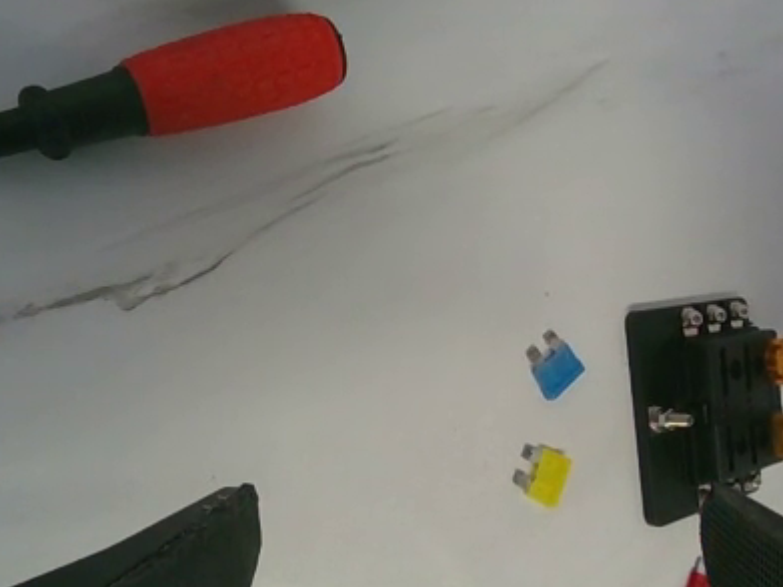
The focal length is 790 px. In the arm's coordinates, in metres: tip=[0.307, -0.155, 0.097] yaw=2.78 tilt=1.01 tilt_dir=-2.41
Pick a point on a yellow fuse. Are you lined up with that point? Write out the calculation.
Yellow fuse: at (543, 483)
Going straight down, the gripper lands at: (270, 460)
Gap right in the image: about 0.098 m
Gap up in the image: about -0.013 m
Image right, in the arm's axes = (cos(yaw), sin(yaw)) = (cos(2.78), sin(2.78)) = (-0.935, 0.354)
Image up, in the arm's axes = (-sin(yaw), cos(yaw)) = (-0.354, -0.935)
Move = gap right * image right + gap up * image up = 0.098 * (-0.935, 0.354) + (-0.013) * (-0.354, -0.935) = (-0.087, 0.047) m
New position = tip + move = (0.307, -0.155) + (-0.087, 0.047) = (0.220, -0.108) m
Length of the move = sqrt((-0.087)^2 + 0.047^2) = 0.099 m
Lined up (within 0.02 m)? 0.099 >= 0.02, so no
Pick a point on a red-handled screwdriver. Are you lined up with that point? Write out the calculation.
Red-handled screwdriver: at (235, 73)
Going straight down, the gripper lands at: (270, 460)
Gap right in the image: about -0.016 m
Gap up in the image: about 0.100 m
Image right, in the arm's axes = (cos(yaw), sin(yaw)) = (cos(2.78), sin(2.78)) = (-0.935, 0.354)
Image up, in the arm's axes = (-sin(yaw), cos(yaw)) = (-0.354, -0.935)
Move = gap right * image right + gap up * image up = -0.016 * (-0.935, 0.354) + 0.100 * (-0.354, -0.935) = (-0.020, -0.099) m
New position = tip + move = (0.307, -0.155) + (-0.020, -0.099) = (0.287, -0.254) m
Length of the move = sqrt((-0.020)^2 + (-0.099)^2) = 0.101 m
Lined up (within 0.02 m)? 0.101 >= 0.02, so no
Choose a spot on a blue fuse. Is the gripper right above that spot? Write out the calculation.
Blue fuse: at (555, 367)
Going straight down, the gripper lands at: (270, 460)
Gap right in the image: about 0.104 m
Gap up in the image: about 0.028 m
Image right, in the arm's axes = (cos(yaw), sin(yaw)) = (cos(2.78), sin(2.78)) = (-0.935, 0.354)
Image up, in the arm's axes = (-sin(yaw), cos(yaw)) = (-0.354, -0.935)
Move = gap right * image right + gap up * image up = 0.104 * (-0.935, 0.354) + 0.028 * (-0.354, -0.935) = (-0.107, 0.011) m
New position = tip + move = (0.307, -0.155) + (-0.107, 0.011) = (0.200, -0.144) m
Length of the move = sqrt((-0.107)^2 + 0.011^2) = 0.108 m
Lined up (within 0.02 m)? 0.108 >= 0.02, so no
